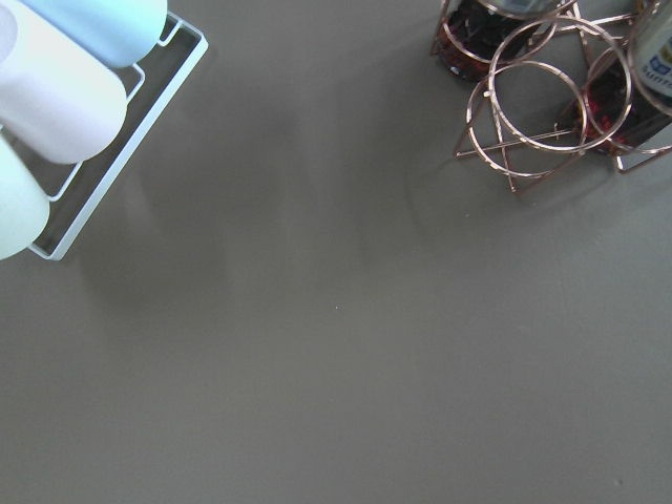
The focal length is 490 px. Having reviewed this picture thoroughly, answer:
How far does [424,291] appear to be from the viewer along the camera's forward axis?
1.303ft

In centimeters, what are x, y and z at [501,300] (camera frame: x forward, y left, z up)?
(39.4, -13.3, -3.7)

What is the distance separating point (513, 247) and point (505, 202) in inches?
1.49

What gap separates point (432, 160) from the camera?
407 mm

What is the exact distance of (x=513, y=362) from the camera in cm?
38.9

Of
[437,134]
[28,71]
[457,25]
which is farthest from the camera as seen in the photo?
[437,134]

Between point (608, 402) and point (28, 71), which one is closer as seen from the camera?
point (28, 71)

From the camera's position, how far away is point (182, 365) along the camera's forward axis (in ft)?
1.309

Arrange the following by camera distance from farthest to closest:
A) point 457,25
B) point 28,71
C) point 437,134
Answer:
point 437,134, point 457,25, point 28,71

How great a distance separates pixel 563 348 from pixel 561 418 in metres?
0.055

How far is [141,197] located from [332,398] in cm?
23.1

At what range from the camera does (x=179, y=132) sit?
418 millimetres

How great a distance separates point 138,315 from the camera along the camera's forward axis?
404 mm

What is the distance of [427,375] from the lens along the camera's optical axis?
391mm

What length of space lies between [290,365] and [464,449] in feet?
0.500

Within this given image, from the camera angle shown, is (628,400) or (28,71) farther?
(628,400)

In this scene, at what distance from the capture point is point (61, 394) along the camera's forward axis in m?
0.400

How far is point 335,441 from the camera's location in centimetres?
38.8

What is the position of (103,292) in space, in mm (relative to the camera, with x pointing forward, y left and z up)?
(407, 194, -31)

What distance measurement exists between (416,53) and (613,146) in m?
0.177

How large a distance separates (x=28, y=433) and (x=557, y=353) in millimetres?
433

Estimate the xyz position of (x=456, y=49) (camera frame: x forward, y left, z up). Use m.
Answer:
(0.386, -0.095, 0.162)
